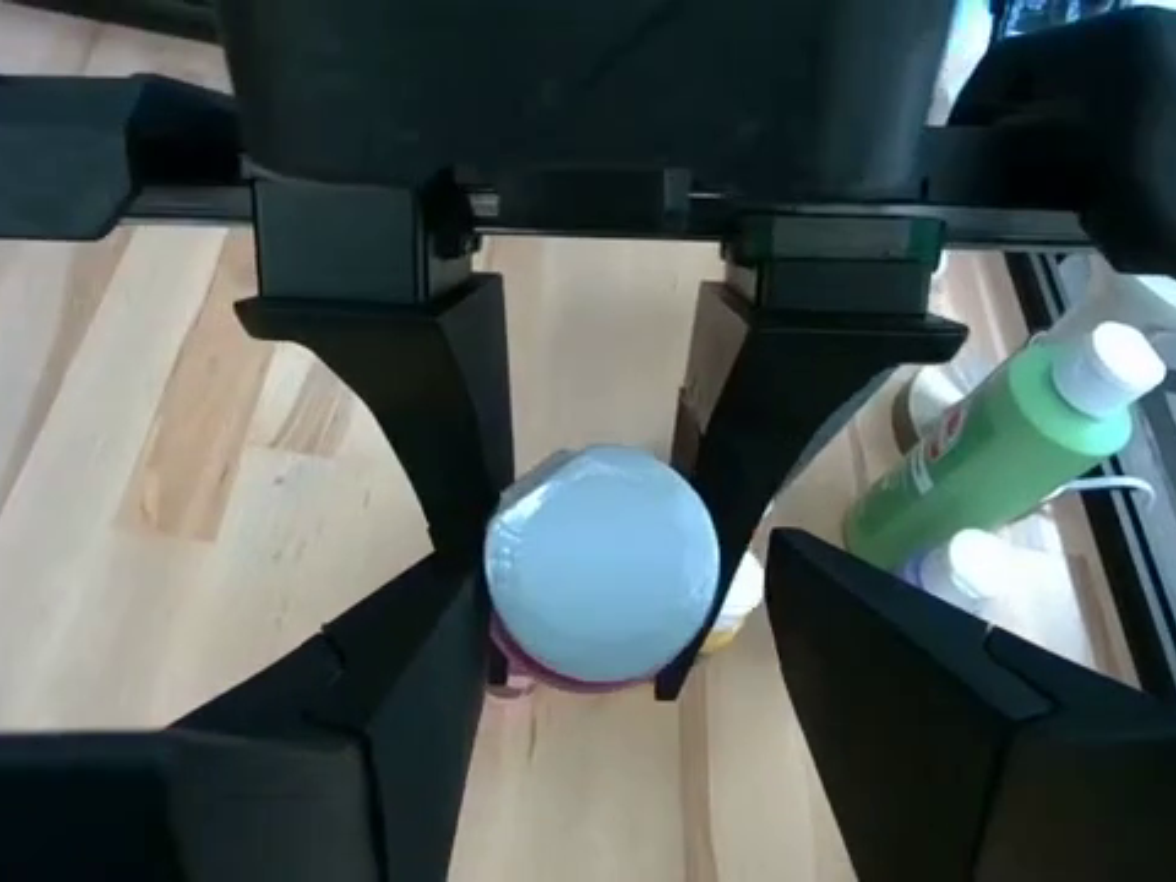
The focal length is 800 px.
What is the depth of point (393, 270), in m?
0.11
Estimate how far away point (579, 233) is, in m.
0.12
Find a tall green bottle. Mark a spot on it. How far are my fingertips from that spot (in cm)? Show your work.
Where the fingertips would meet: at (648, 570), depth ≈ 10.9 cm
Tall green bottle: at (1042, 420), depth ≈ 28.8 cm
Forward = object depth - fingertip depth = 28.8 - 10.9 = 17.9 cm
Right of the fingertips ≈ 16.1 cm
Down from the fingertips ≈ -2.4 cm
Distance = sqrt(forward^2 + right^2 + down^2) = sqrt(17.9^2 + 16.1^2 + (-2.4)^2) = 24.2 cm
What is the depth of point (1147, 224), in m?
0.09
